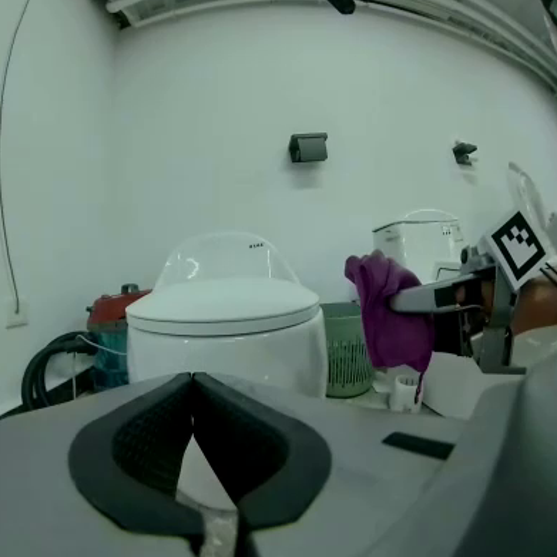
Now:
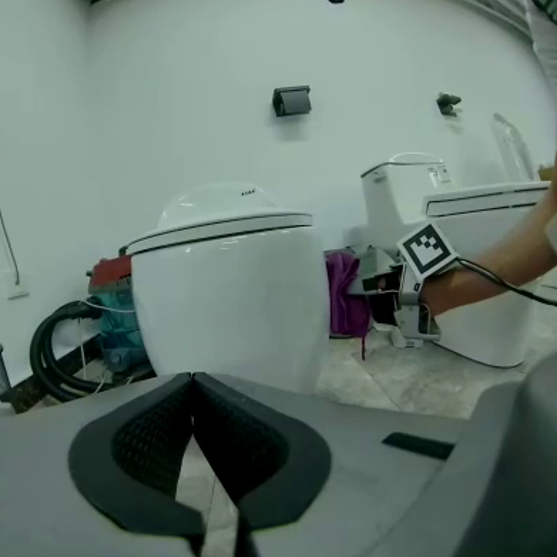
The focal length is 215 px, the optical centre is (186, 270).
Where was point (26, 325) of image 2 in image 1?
[21, 357]
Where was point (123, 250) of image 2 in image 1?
[126, 287]
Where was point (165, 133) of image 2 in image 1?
[180, 170]
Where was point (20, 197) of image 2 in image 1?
[29, 225]
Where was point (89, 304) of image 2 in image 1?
[85, 340]
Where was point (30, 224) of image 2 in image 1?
[36, 253]
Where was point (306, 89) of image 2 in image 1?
[324, 136]
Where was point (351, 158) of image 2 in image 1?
[364, 211]
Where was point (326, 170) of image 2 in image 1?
[338, 220]
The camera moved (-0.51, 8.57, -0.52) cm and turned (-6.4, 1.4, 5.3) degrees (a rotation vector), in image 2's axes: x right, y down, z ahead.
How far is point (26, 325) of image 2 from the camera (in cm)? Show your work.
In image 1: (21, 357)
Lens distortion: too large to triangulate
Depth by eye ~ 65.0 cm
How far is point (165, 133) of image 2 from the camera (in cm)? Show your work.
In image 1: (180, 170)
Lens distortion: too large to triangulate
Depth by eye ~ 106.0 cm
